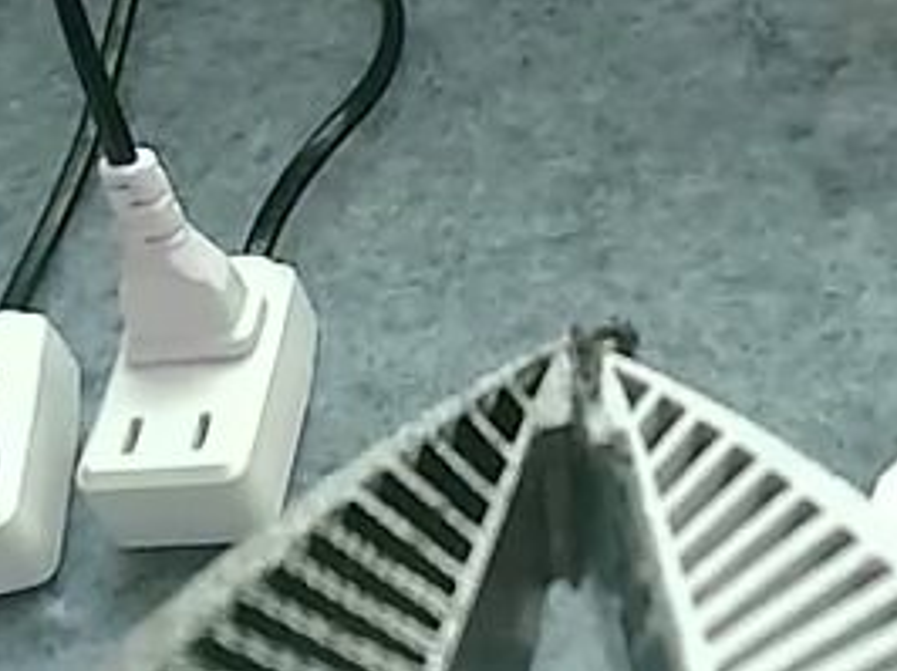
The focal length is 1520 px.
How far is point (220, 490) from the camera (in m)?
0.24
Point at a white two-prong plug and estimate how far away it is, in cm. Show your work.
Pixel: (193, 440)
Endpoints: (122, 347), (310, 362)
Apparent size = sqrt((310 - 122)^2 + (362 - 347)^2) = 189 px
True size ≈ 3.2 cm
Depth = focal length * true size / apparent size = 1520 * 3.2 / 189 = 25.7 cm
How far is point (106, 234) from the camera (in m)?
0.32
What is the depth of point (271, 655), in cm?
9.3
